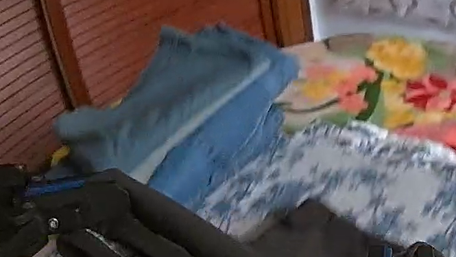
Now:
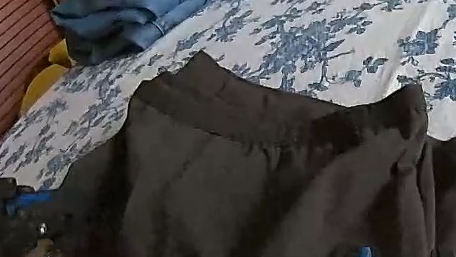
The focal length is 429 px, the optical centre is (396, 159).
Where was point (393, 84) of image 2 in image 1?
out of view
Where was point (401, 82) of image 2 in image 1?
out of view
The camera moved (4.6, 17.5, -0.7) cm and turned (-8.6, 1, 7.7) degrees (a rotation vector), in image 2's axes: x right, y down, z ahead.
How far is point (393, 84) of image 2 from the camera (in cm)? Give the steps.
Same point in image 1: out of view, so can't triangulate
Estimated depth ≈ 28.5 cm
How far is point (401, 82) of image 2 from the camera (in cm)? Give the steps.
Same point in image 1: out of view, so can't triangulate
Estimated depth ≈ 28.5 cm
